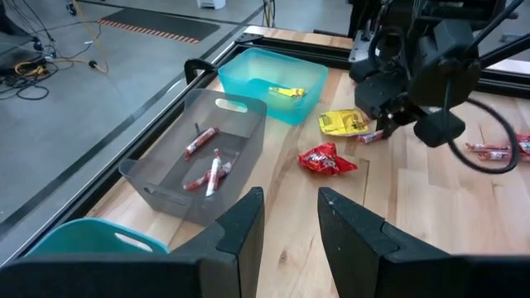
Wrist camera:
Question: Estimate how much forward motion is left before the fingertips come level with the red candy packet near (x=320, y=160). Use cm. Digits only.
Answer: 27.9

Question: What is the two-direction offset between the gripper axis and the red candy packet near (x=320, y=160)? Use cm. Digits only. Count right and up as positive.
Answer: (6.9, -9.5)

